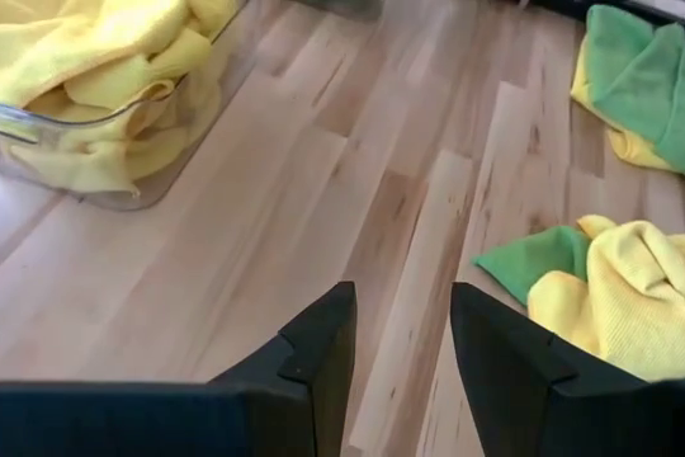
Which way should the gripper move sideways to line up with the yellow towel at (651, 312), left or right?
right

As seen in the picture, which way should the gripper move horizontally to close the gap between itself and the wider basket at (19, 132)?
left

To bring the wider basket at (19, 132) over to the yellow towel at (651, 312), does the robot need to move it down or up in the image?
down

